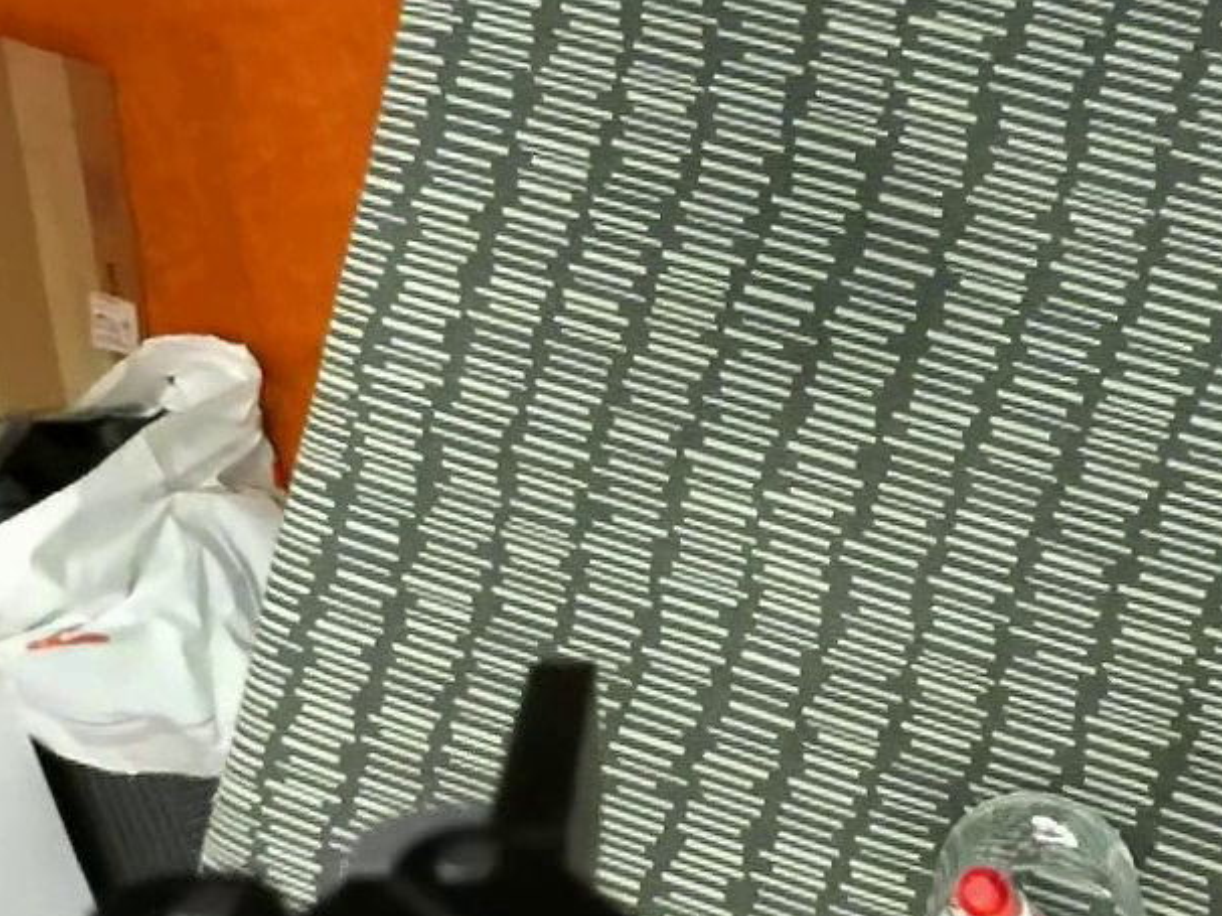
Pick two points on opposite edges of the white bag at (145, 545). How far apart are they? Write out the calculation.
True span ≈ 28.7 cm
Opposite edges: (14, 692), (259, 419)
Span in pixels = sqrt((259 - 14)^2 + (692 - 419)^2) = 367 px
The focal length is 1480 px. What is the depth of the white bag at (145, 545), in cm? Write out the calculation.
Depth = focal length * true span / span in pixels = 1480 * 28.7 / 367 = 115.7 cm
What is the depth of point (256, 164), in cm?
121.2
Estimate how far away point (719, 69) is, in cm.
55.6
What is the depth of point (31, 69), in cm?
113.0
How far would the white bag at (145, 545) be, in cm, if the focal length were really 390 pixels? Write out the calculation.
Depth = focal length * true span / span in pixels = 390 * 28.7 / 367 = 30.5 cm
